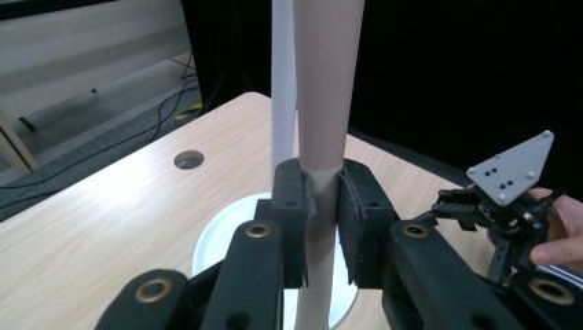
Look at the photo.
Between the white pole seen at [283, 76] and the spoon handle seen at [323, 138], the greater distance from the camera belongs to the white pole.
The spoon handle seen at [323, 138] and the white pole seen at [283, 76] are 12.7 cm apart.
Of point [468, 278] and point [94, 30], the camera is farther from point [94, 30].
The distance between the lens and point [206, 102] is 149.6 cm.
